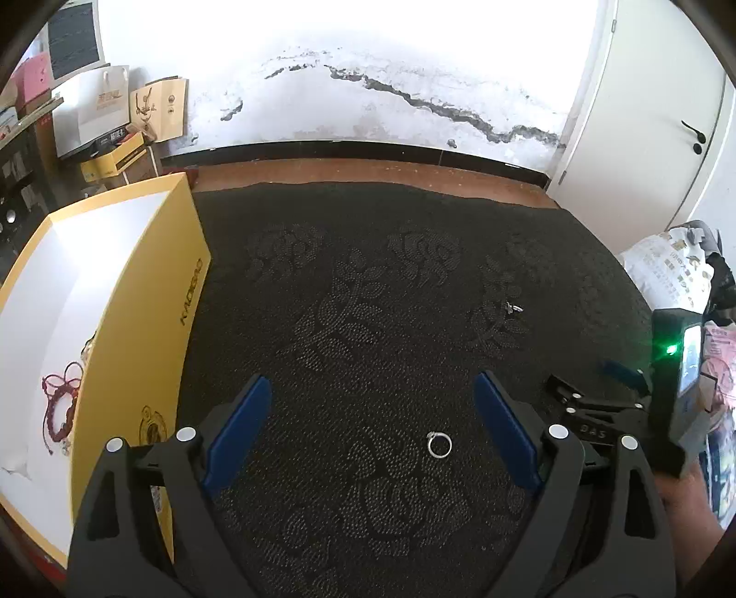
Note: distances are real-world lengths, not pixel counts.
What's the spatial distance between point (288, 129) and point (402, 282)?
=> 139.5 cm
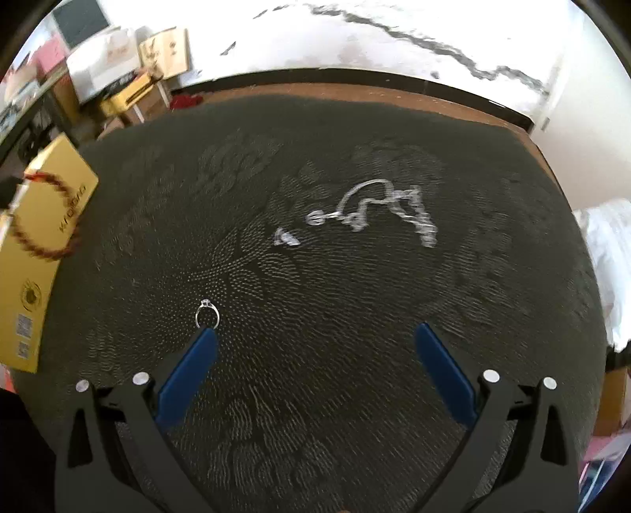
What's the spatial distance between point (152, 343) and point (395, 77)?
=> 153.6 cm
